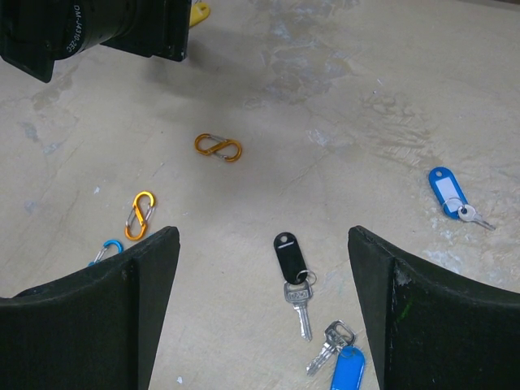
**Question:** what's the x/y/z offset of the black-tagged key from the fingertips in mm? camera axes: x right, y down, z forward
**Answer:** [23, 35, 142]

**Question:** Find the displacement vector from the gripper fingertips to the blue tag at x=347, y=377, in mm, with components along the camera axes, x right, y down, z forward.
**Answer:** [69, 131, 111]

